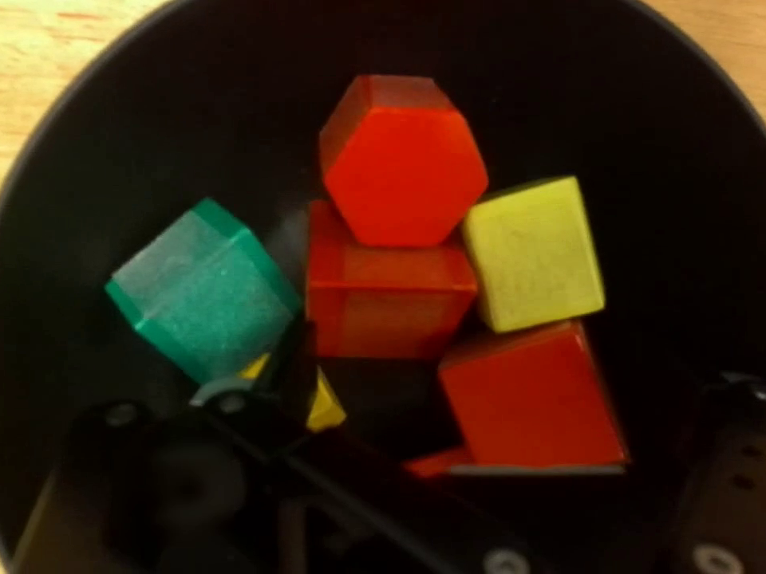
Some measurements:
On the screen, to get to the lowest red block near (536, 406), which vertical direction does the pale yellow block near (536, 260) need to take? down
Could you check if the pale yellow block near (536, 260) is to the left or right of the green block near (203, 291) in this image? right
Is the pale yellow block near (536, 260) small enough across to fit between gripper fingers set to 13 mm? no
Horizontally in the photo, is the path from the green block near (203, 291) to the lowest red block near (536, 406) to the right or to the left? right
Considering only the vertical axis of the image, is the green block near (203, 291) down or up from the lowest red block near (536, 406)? up
